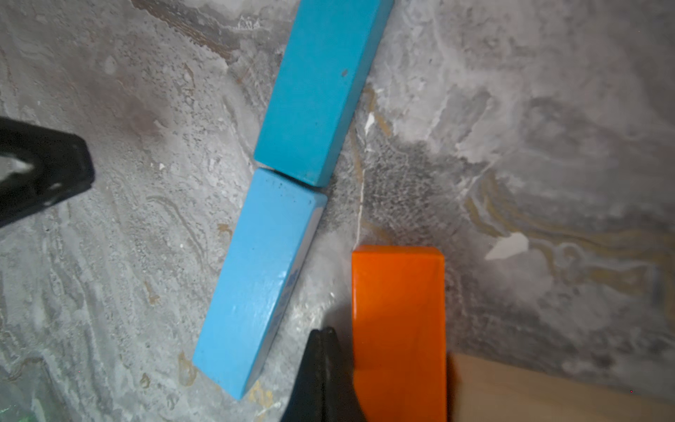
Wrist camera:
In this image, the depth of the orange block at 397,311 is roughly 7.1cm.
In terms of distance to the camera, between pixel 399,223 and pixel 150,78 the larger belongs to pixel 150,78.
Of pixel 69,265 and pixel 414,208, the more remote from the camera is pixel 69,265.
Out of pixel 353,142 and pixel 373,350, the one further from the camera is pixel 353,142.
The camera is separated from pixel 486,353 by 8.1cm.
A straight line from pixel 150,78 to the orange block at 397,311 would be 16.2cm long.
